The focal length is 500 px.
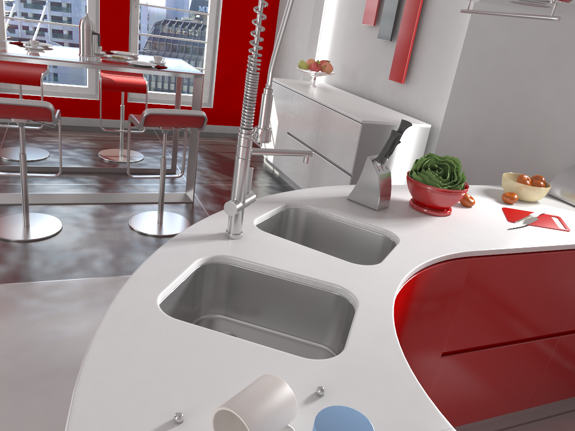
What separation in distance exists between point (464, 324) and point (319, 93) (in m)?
3.10

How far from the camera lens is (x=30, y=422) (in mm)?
1788

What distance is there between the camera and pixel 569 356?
2.07m

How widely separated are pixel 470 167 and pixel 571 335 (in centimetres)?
142

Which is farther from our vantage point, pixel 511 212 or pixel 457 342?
pixel 511 212

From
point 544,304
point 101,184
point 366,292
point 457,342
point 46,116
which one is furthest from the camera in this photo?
point 101,184

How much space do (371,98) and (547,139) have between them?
2.09 metres

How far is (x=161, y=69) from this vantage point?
11.4 feet

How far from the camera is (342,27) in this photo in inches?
197

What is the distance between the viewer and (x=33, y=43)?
11.3 ft

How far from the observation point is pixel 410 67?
4.05 metres

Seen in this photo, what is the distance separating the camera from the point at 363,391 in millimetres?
890

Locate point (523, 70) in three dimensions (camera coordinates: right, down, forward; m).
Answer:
(1.33, -0.82, 2.81)

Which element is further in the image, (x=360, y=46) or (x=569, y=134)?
(x=360, y=46)

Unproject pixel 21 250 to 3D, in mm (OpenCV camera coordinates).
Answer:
(-1541, 203, 2885)

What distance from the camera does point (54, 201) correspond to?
3543 millimetres

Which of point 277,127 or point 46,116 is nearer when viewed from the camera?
point 46,116

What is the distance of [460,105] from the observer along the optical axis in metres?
3.26

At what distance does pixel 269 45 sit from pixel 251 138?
5137 millimetres

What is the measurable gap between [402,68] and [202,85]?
5.34 ft

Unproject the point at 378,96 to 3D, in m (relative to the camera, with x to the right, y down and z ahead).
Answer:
(0.82, -1.06, 4.45)

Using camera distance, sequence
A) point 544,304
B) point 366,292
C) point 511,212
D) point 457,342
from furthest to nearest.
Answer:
1. point 511,212
2. point 544,304
3. point 457,342
4. point 366,292

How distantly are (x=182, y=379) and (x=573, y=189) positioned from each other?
2049 millimetres
